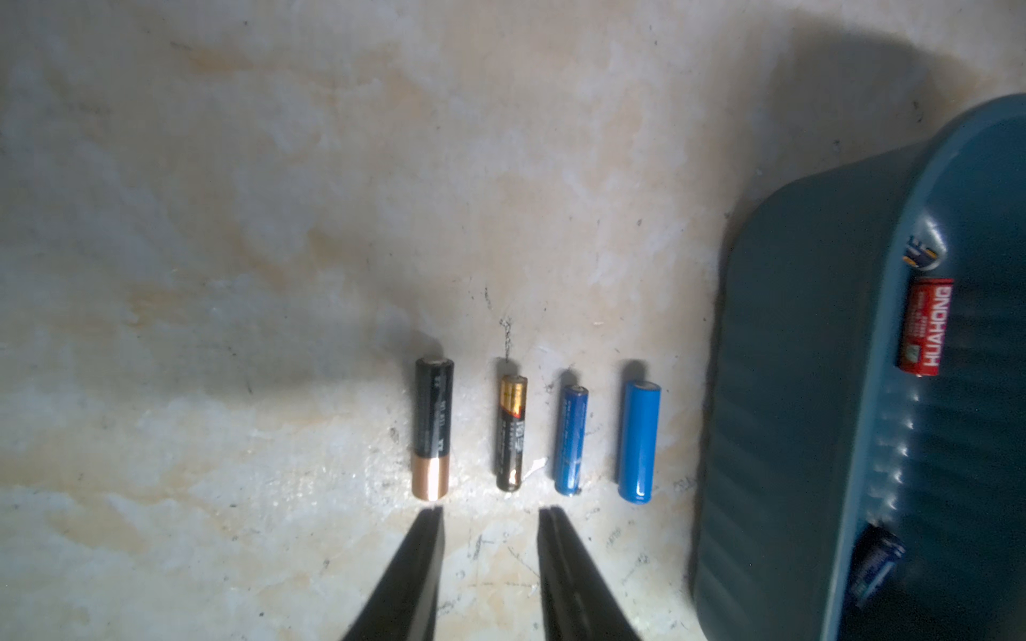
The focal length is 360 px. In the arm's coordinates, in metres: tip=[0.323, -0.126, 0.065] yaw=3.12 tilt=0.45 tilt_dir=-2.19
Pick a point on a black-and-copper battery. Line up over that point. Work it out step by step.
Black-and-copper battery: at (433, 421)
Going straight down, the gripper lands at: (469, 441)
Offset right in the image ≈ -0.015 m
Offset up in the image ≈ 0.014 m
Image right, in the arm's axes = (cos(yaw), sin(yaw)) = (cos(3.12), sin(3.12)) = (-1.000, 0.022)
Image up, in the arm's axes = (-sin(yaw), cos(yaw)) = (-0.022, -1.000)
Move = offset right × image right + offset up × image up = -0.015 × (-1.000, 0.022) + 0.014 × (-0.022, -1.000) = (0.015, -0.014) m
Goal = tip + move = (0.323, -0.126) + (0.015, -0.014) = (0.338, -0.140) m
Length of the move = √(0.015² + (-0.014)²) = 0.021 m
Lined up before moving (within 0.02 m)? 0.021 ≥ 0.02, so no
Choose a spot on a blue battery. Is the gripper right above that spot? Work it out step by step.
Blue battery: at (639, 438)
Going straight down, the gripper lands at: (469, 441)
Offset right in the image ≈ 0.069 m
Offset up in the image ≈ -0.002 m
Image right, in the arm's axes = (cos(yaw), sin(yaw)) = (cos(3.12), sin(3.12)) = (-1.000, 0.022)
Image up, in the arm's axes = (-sin(yaw), cos(yaw)) = (-0.022, -1.000)
Move = offset right × image right + offset up × image up = 0.069 × (-1.000, 0.022) + (-0.002) × (-0.022, -1.000) = (-0.069, 0.004) m
Goal = tip + move = (0.323, -0.126) + (-0.069, 0.004) = (0.254, -0.122) m
Length of the move = √((-0.069)² + 0.004²) = 0.069 m
Lined up (within 0.02 m)? 0.069 ≥ 0.02, so no
